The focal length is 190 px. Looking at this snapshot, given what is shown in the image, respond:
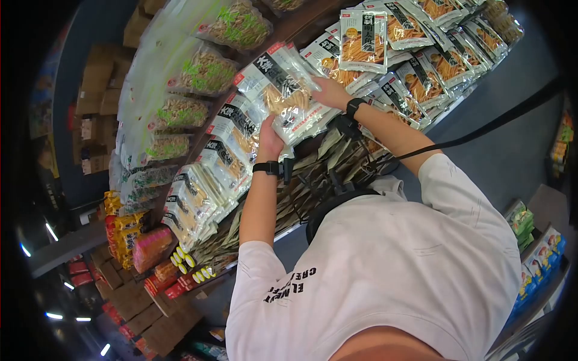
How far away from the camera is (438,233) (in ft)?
0.580

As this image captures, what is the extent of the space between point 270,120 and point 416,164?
379 mm

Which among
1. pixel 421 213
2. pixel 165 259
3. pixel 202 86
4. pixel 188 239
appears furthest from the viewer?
pixel 165 259

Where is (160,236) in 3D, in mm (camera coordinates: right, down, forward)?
(-909, 345, 930)

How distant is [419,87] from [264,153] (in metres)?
0.588

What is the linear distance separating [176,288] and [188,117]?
5.802ft

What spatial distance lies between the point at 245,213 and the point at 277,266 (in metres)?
0.143

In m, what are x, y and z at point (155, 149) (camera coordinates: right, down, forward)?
(-0.509, -0.122, 0.504)

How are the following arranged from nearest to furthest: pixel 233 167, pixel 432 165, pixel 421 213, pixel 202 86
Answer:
1. pixel 421 213
2. pixel 432 165
3. pixel 202 86
4. pixel 233 167

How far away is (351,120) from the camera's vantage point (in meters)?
0.397

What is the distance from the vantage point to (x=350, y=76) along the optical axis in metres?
0.488

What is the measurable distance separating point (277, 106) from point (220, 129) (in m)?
0.269

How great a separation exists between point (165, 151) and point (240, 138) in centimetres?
29.9

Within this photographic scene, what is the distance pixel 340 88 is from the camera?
0.423m

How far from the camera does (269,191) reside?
43.1cm

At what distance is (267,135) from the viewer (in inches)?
18.79

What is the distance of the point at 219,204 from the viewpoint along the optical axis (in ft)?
2.471

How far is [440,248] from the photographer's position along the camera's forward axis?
0.158 m

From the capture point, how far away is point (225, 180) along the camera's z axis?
0.774 m

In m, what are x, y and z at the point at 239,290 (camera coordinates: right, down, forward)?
(-0.104, 0.184, 0.271)

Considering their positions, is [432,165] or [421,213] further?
[432,165]

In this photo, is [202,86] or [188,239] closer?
[202,86]

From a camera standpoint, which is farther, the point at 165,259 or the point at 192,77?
the point at 165,259
